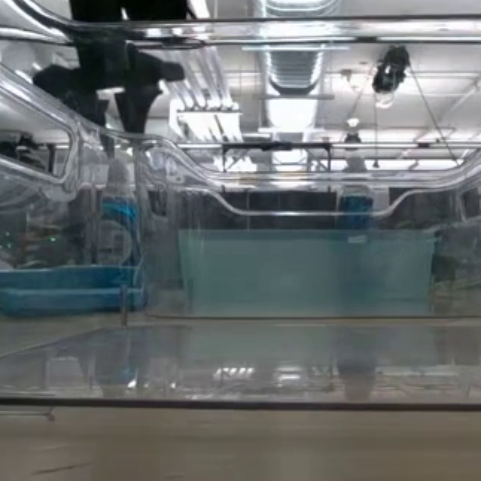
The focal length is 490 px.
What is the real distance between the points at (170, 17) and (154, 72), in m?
0.125
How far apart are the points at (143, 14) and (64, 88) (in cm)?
12.9
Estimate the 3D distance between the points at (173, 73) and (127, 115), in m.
0.072
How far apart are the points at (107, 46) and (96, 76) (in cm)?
5.5
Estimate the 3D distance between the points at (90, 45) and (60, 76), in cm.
6.6
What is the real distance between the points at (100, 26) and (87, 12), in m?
0.023
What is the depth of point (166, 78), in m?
0.525
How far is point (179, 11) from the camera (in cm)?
59.8
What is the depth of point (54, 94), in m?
0.574
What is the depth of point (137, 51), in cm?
58.2
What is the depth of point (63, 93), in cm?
57.9
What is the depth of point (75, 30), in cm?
54.4
